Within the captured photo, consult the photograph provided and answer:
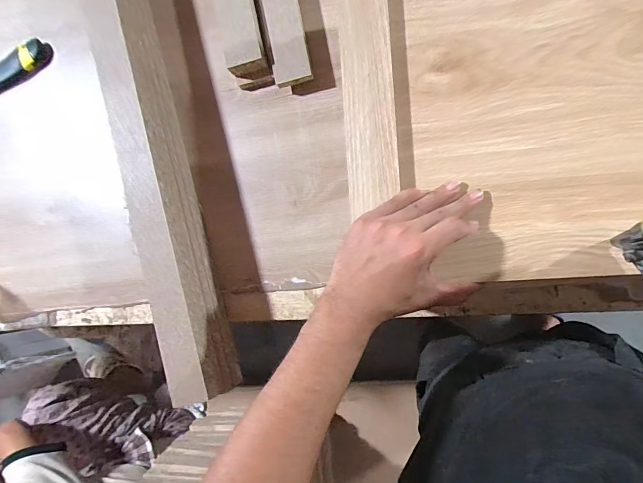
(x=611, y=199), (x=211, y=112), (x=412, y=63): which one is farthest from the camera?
(x=211, y=112)

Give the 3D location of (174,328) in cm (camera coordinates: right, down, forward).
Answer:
(-19.7, 11.9, 54.2)

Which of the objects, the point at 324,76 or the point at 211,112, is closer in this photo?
the point at 324,76

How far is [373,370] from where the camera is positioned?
1.266 m

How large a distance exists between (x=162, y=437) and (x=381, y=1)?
1357 millimetres

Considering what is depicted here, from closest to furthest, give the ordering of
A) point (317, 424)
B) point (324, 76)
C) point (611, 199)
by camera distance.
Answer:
1. point (317, 424)
2. point (611, 199)
3. point (324, 76)

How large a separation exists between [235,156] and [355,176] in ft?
0.904

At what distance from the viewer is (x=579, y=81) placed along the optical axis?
14.95 inches

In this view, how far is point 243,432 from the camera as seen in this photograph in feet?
1.062

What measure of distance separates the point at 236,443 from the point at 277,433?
0.034m

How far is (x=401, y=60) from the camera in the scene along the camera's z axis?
423mm

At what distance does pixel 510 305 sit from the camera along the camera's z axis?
525 millimetres

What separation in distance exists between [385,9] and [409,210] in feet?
0.743

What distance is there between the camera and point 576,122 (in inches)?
14.94

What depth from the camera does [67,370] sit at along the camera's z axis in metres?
1.772

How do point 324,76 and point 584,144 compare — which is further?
point 324,76

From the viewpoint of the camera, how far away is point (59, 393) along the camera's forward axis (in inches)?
46.39

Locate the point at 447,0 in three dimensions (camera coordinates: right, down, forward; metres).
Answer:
(0.139, -0.264, 0.411)

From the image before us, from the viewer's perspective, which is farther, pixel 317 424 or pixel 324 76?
pixel 324 76

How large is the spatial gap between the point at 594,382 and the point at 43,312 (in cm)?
84.0

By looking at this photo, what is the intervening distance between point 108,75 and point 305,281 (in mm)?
402

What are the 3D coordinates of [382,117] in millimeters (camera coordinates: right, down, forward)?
(67, -135, 414)

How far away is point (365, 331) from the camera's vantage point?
1.195 ft
